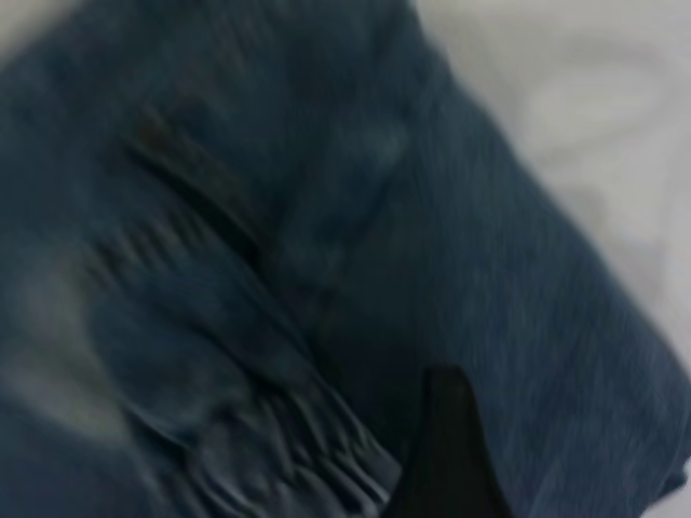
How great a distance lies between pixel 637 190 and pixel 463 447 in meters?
0.183

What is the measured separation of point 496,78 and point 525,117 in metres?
0.018

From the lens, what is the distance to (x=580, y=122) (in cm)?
24.1

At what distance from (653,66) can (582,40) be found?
1.07 inches

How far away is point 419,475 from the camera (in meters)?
0.088

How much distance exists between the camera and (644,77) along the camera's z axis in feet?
0.781

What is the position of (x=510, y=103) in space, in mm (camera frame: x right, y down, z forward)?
(57, -59, 240)

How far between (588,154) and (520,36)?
49mm

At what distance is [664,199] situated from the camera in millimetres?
246

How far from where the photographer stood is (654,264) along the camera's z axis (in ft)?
0.821

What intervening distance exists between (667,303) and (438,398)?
0.177 m

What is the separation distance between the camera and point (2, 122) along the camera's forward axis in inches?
9.62

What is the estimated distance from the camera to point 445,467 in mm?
90

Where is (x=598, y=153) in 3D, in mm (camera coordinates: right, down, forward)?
(90, -41, 243)

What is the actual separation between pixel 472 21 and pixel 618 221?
9.1 cm

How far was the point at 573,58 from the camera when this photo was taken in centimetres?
23.7

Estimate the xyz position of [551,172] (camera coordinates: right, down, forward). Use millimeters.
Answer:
(73, -35, 244)

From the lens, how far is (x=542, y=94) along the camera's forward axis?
0.240m
